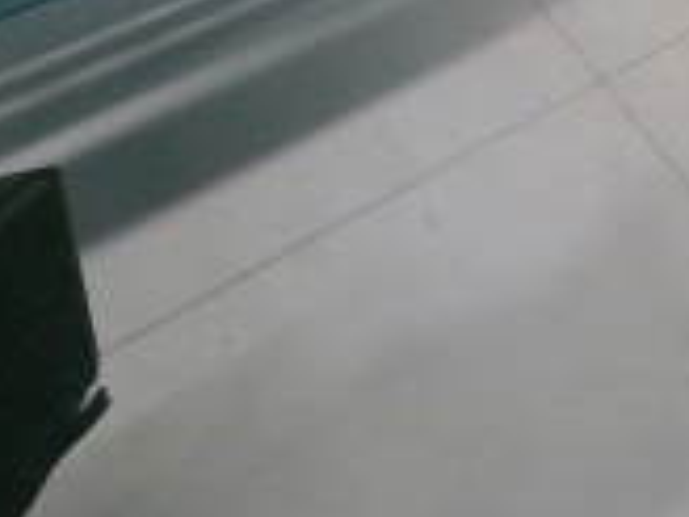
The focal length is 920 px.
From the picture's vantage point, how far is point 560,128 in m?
0.153

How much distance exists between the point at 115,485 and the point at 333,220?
0.161 feet

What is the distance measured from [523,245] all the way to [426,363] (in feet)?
0.084

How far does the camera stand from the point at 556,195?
0.147 m

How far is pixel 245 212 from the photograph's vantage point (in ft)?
0.464

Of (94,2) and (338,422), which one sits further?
(94,2)

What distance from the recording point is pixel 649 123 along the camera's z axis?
0.155 metres

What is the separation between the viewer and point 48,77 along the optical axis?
14.8 cm

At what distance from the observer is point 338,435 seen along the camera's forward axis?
128mm

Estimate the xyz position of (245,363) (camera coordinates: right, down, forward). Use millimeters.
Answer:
(-13, 15, 131)

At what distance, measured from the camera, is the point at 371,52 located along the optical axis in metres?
0.156

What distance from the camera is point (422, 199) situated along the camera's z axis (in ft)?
0.475

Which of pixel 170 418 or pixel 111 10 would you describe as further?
pixel 111 10

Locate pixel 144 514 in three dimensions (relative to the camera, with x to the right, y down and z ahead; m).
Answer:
(-0.025, 0.033, 0.122)

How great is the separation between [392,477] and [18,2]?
9.3cm

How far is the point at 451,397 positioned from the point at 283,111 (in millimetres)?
53

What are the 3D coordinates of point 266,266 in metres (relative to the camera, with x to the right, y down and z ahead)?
(-0.011, 0.001, 0.138)

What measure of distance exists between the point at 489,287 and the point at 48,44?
0.257 ft

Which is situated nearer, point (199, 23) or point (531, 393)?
point (531, 393)

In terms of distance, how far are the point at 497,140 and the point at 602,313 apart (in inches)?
1.33

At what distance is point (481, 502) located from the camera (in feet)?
0.410
